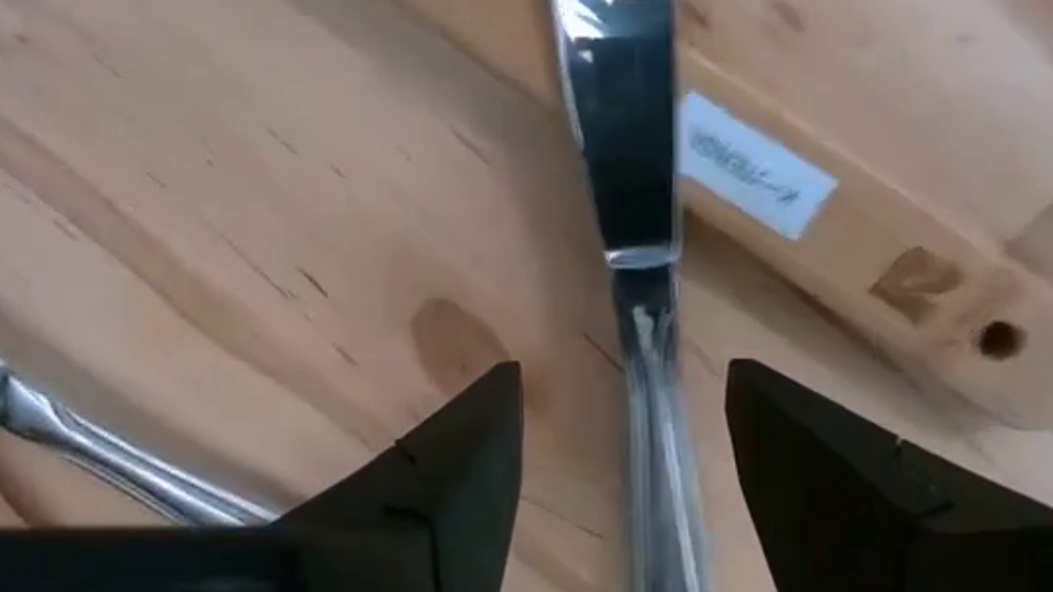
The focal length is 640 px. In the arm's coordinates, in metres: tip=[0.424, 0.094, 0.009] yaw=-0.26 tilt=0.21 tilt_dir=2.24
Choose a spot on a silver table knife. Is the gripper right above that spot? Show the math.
Silver table knife: at (622, 214)
Spot straight below the gripper: (639, 361)
Offset right in the picture: about -0.002 m
Offset up in the picture: about 0.028 m
Picture right, in the arm's axes = (cos(yaw), sin(yaw)) = (cos(-0.26), sin(-0.26)) = (0.966, -0.257)
Picture up, in the arm's axes = (-sin(yaw), cos(yaw)) = (0.257, 0.966)
Move = offset right * picture right + offset up * picture up = -0.002 * (0.966, -0.257) + 0.028 * (0.257, 0.966) = (0.005, 0.028) m
New position = tip + move = (0.424, 0.094) + (0.005, 0.028) = (0.429, 0.122) m
Length of the move = sqrt(0.005^2 + 0.028^2) = 0.028 m
Lined up (within 0.02 m)? 0.028 >= 0.02, so no
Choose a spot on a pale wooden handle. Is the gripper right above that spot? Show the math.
Pale wooden handle: at (857, 214)
Spot straight below the gripper: (639, 361)
Offset right in the picture: about 0.037 m
Offset up in the picture: about 0.028 m
Picture right, in the arm's axes = (cos(yaw), sin(yaw)) = (cos(-0.26), sin(-0.26)) = (0.966, -0.257)
Picture up, in the arm's axes = (-sin(yaw), cos(yaw)) = (0.257, 0.966)
Move = offset right * picture right + offset up * picture up = 0.037 * (0.966, -0.257) + 0.028 * (0.257, 0.966) = (0.043, 0.018) m
New position = tip + move = (0.424, 0.094) + (0.043, 0.018) = (0.467, 0.112) m
Length of the move = sqrt(0.043^2 + 0.018^2) = 0.047 m
Lined up (within 0.02 m)? 0.047 >= 0.02, so no
